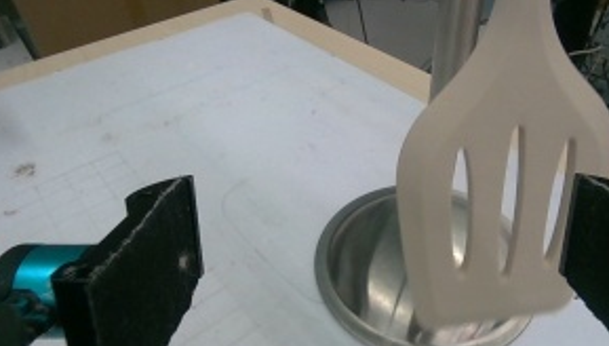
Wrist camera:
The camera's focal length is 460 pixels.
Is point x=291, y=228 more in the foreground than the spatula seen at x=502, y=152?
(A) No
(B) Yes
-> A
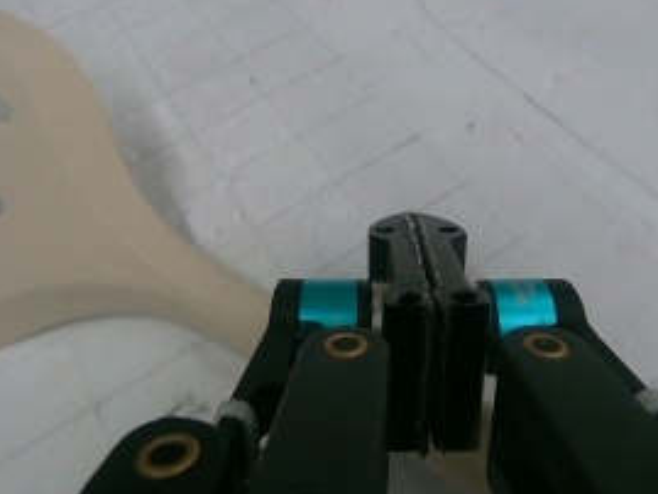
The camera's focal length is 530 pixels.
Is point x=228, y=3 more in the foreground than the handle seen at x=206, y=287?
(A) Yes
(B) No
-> B
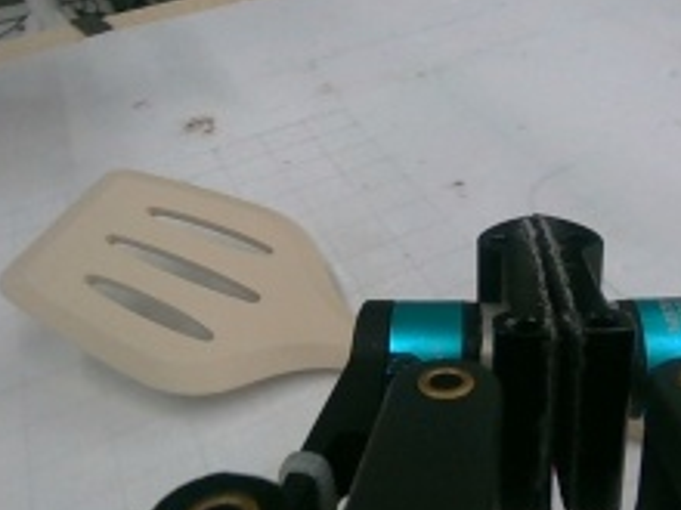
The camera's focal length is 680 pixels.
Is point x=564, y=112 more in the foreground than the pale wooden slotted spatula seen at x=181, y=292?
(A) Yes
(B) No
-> B
